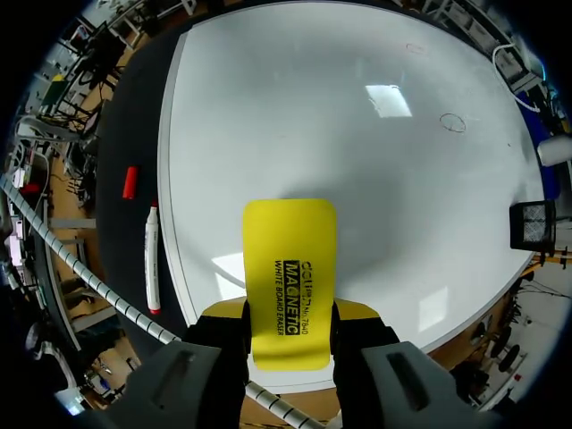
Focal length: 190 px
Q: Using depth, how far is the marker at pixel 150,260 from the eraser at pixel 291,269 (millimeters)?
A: I get 164 millimeters.
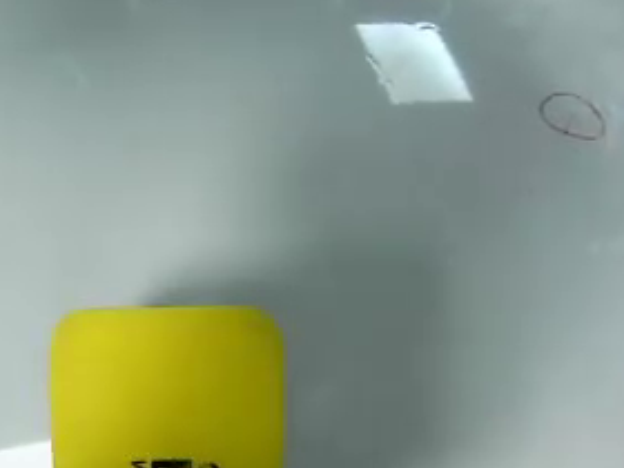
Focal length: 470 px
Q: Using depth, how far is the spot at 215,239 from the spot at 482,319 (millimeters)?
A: I get 107 millimeters.
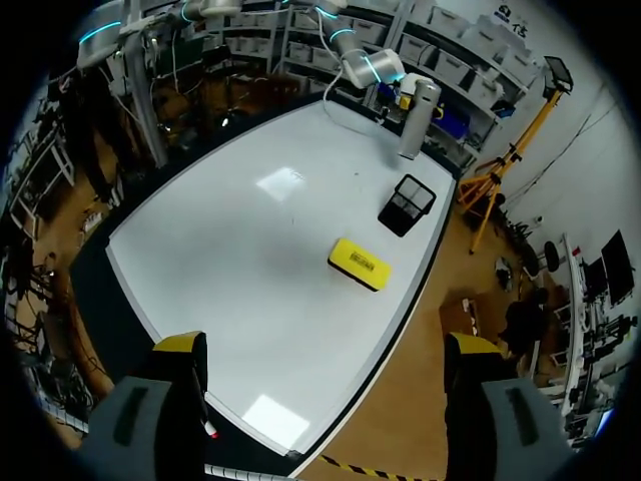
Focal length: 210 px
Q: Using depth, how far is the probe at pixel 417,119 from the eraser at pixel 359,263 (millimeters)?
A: I get 311 millimeters.
